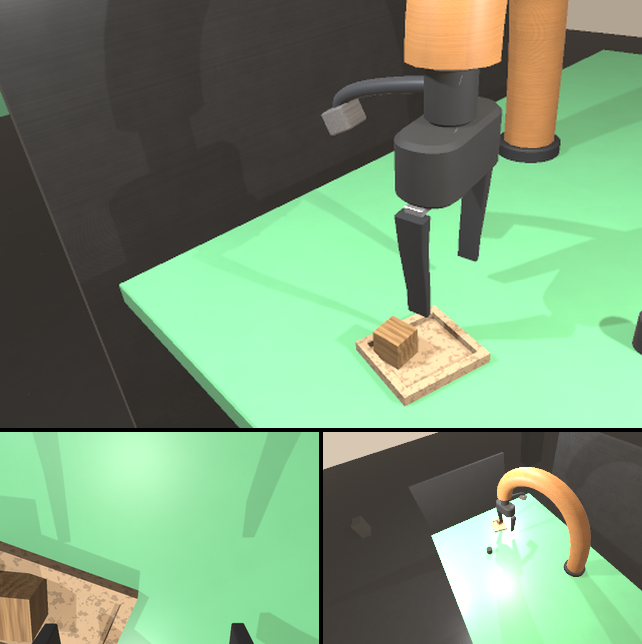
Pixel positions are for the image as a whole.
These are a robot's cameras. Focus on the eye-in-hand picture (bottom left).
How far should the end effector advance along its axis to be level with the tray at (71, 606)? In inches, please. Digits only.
1.3
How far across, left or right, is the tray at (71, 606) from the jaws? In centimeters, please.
4.8 to the left
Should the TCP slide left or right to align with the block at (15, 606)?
left
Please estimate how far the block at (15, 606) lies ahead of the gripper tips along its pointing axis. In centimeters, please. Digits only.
0.6
